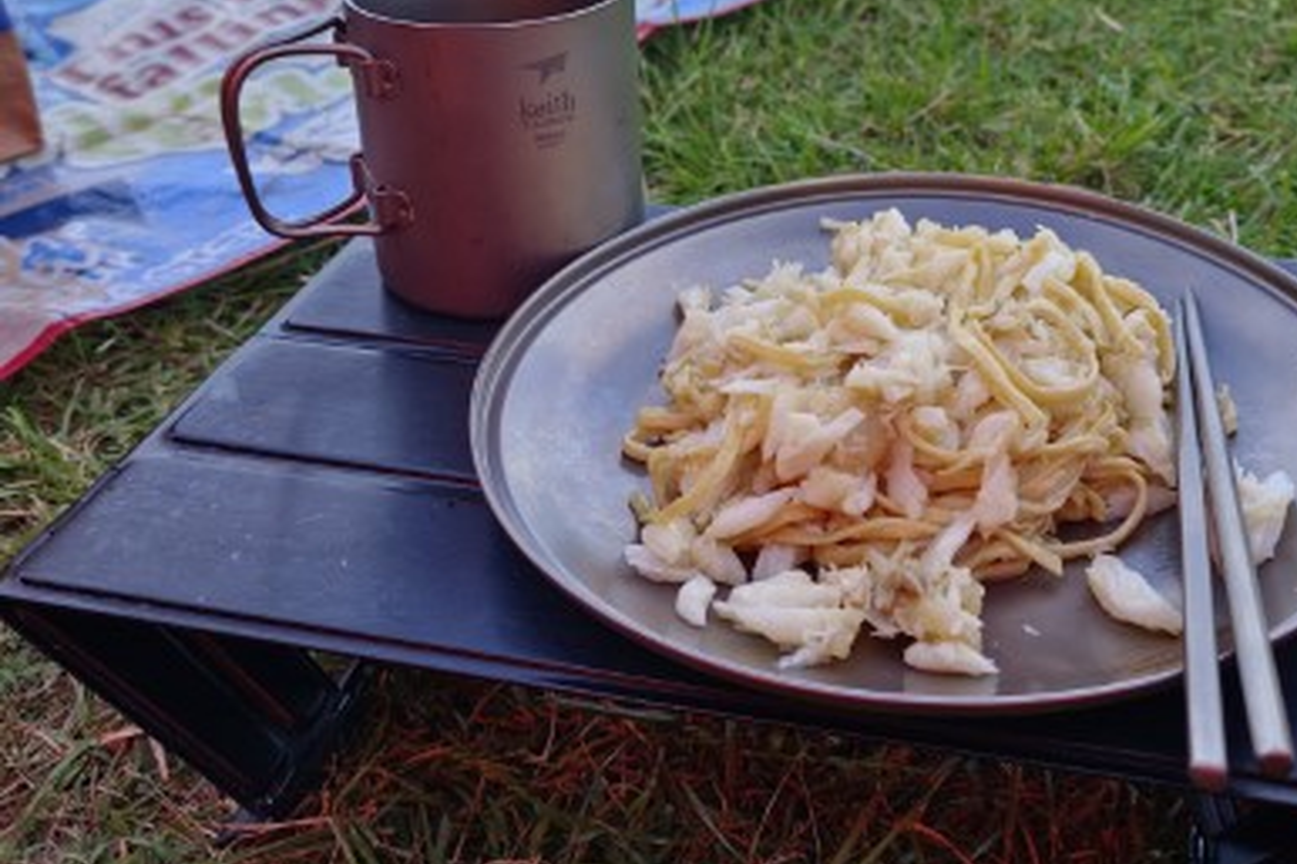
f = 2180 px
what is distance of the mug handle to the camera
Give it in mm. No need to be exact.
610 mm
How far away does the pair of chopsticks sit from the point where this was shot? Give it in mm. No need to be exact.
455 mm
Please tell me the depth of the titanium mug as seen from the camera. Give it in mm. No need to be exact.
586 mm
